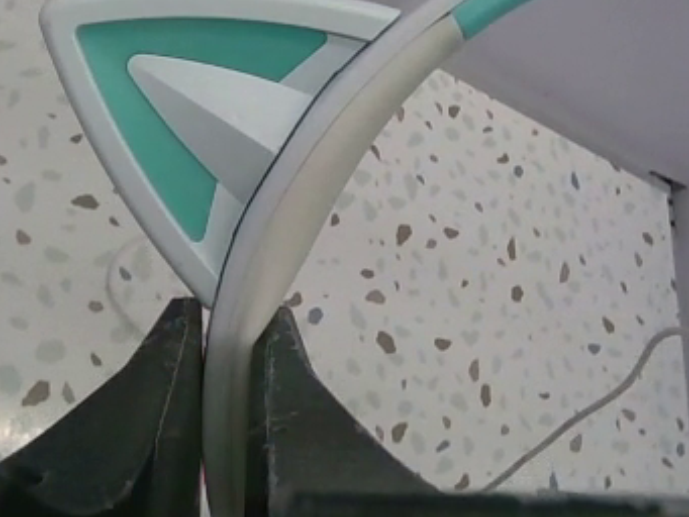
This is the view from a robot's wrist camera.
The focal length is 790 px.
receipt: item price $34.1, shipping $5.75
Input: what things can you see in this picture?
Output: there's a white and teal cat-ear headband, dark gripper jaws, a thin grey cord and a speckled terrazzo-style surface.
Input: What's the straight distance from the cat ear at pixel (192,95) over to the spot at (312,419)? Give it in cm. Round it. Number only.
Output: 5
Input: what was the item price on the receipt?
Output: $34.1
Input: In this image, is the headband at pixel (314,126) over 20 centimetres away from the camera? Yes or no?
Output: no
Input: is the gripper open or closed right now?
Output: it's mostly closed, with its jaws pinched around something.
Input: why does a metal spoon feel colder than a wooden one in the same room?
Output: metal conducts heat away from your hand faster than wood does.
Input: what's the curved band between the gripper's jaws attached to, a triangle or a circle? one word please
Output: triangle
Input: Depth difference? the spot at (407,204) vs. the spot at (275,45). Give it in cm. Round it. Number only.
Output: 60
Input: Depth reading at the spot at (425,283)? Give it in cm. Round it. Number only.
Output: 70
